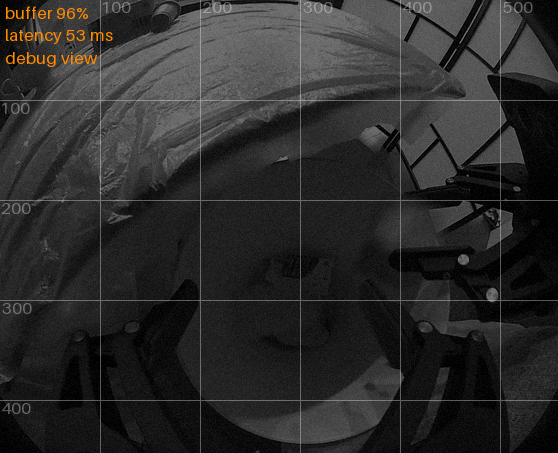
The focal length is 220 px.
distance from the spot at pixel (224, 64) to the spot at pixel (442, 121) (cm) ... 120
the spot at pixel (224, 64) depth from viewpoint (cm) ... 10
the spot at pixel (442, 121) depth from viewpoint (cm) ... 76
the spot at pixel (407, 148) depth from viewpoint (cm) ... 110
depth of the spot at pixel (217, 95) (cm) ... 8
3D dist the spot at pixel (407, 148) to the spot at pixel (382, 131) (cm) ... 24
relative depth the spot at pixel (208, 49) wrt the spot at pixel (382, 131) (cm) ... -115
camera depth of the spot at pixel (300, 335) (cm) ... 32
